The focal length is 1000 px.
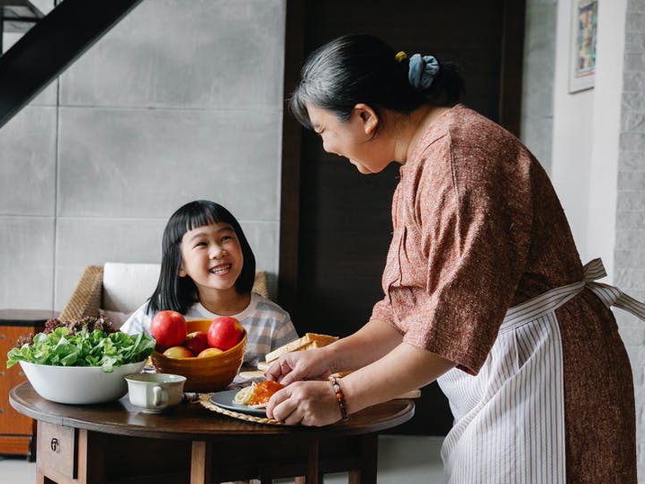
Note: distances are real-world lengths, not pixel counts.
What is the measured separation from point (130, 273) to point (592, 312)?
312 centimetres

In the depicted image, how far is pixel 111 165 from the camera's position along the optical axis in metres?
4.81

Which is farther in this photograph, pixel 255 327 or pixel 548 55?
pixel 548 55

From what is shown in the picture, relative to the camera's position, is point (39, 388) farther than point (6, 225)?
No

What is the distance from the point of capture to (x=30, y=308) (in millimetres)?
4826

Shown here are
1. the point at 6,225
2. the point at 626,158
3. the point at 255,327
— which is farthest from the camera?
the point at 6,225

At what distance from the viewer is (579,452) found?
70.4 inches

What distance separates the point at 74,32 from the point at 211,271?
149cm

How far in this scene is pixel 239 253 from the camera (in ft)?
9.91

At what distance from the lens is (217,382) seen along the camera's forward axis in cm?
212

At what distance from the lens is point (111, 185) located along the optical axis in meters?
4.82

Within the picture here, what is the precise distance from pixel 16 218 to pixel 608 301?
358 cm

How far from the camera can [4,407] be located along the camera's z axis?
4286 mm

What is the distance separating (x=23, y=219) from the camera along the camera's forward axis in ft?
15.7

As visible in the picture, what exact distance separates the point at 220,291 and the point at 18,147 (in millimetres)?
2170

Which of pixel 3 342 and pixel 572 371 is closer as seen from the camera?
pixel 572 371

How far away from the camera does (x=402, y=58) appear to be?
5.81 feet

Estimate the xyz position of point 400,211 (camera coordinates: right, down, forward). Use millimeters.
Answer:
(139, -54, 1796)

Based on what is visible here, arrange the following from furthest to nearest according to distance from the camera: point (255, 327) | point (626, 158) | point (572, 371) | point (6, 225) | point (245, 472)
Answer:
point (6, 225)
point (626, 158)
point (255, 327)
point (245, 472)
point (572, 371)

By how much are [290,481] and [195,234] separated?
1670 millimetres

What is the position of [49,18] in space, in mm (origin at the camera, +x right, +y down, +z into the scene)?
(-1087, -891, 3890)

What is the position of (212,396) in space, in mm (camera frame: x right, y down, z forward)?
(-222, 313, 2013)

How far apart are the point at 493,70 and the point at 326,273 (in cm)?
130
